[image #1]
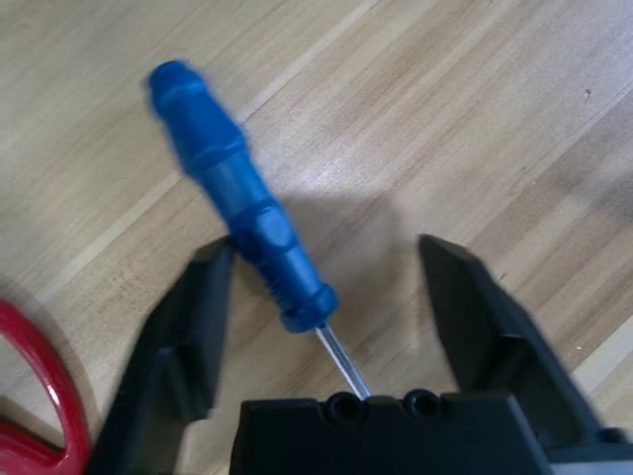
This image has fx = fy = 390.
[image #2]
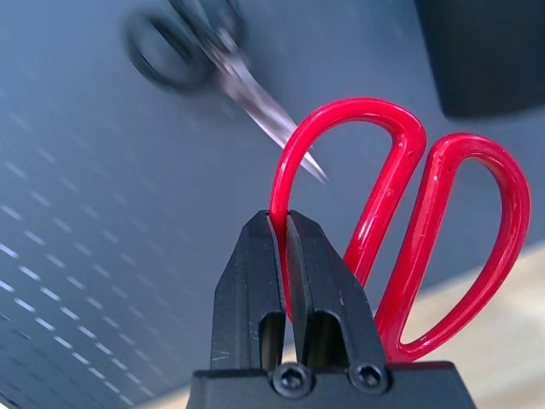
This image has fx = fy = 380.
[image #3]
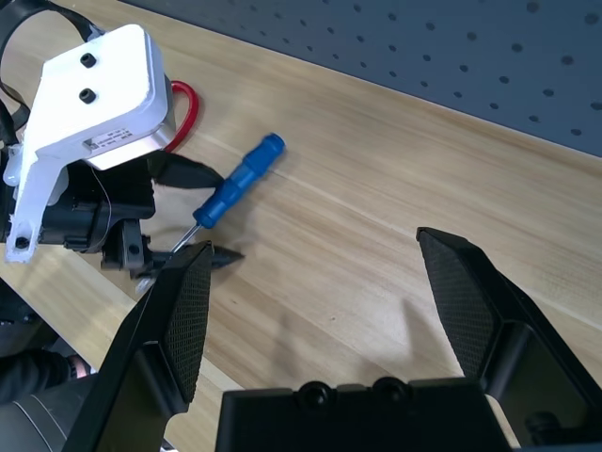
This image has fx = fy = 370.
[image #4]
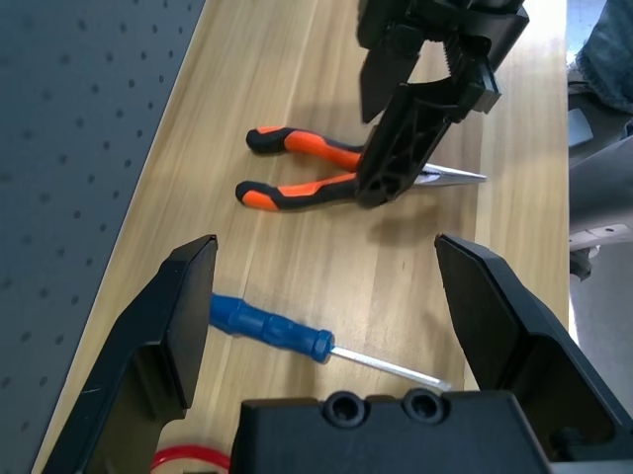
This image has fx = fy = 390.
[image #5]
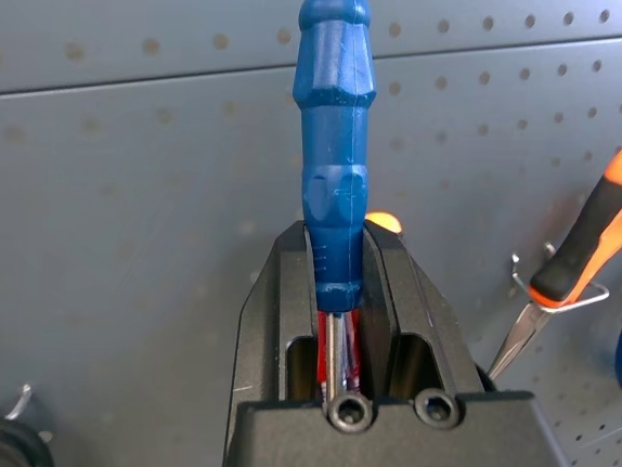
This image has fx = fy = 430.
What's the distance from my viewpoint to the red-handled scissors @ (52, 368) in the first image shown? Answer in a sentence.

Looking through the camera, the red-handled scissors @ (52, 368) in the first image shown is about 0.131 m away.

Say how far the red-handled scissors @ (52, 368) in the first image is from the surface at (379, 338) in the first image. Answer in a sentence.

The red-handled scissors @ (52, 368) in the first image and the surface at (379, 338) in the first image sit about 0.113 m from each other.

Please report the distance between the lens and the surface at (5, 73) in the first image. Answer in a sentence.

The range from the camera to the surface at (5, 73) in the first image is 0.132 m.

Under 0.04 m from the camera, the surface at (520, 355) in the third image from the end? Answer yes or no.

no

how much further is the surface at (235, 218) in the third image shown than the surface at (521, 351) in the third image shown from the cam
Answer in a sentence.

Taking the surface at (521, 351) in the third image shown as the reference, the surface at (235, 218) in the third image shown is farther away by 0.224 m.

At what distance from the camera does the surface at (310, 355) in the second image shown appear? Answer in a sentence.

From where the picture was taken, the surface at (310, 355) in the second image shown is about 0.090 m away.

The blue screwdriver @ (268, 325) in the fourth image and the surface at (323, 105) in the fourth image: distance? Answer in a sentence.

The vector from the blue screwdriver @ (268, 325) in the fourth image to the surface at (323, 105) in the fourth image has a length of 0.170 m.

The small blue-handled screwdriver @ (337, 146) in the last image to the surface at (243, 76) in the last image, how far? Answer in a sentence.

The segment joining the small blue-handled screwdriver @ (337, 146) in the last image and the surface at (243, 76) in the last image has a length of 0.064 m.

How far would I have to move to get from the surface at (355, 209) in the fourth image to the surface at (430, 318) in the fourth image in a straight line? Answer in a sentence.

The direct distance between the surface at (355, 209) in the fourth image and the surface at (430, 318) in the fourth image works out to 0.088 m.

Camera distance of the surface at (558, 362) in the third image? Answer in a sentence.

From the lens, the surface at (558, 362) in the third image is about 0.073 m away.

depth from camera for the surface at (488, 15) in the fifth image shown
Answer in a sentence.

Seen from the camera, the surface at (488, 15) in the fifth image shown lies at a depth of 0.179 m.

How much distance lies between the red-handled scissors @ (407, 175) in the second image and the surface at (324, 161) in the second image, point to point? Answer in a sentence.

The vector from the red-handled scissors @ (407, 175) in the second image to the surface at (324, 161) in the second image has a length of 0.142 m.

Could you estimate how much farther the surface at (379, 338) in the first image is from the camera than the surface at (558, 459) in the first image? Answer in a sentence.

The surface at (379, 338) in the first image sits deeper in the scene than the surface at (558, 459) in the first image, by 0.077 m.

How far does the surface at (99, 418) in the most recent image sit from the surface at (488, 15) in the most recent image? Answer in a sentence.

From the surface at (488, 15) in the most recent image to the surface at (99, 418) in the most recent image it is 0.233 m.

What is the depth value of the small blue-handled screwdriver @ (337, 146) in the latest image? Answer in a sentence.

Relative to the camera, the small blue-handled screwdriver @ (337, 146) in the latest image sits at a depth of 0.111 m.

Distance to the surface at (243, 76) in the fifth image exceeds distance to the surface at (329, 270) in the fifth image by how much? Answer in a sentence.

The additional distance from the camera to the surface at (243, 76) in the fifth image, beyond the surface at (329, 270) in the fifth image, is 0.037 m.

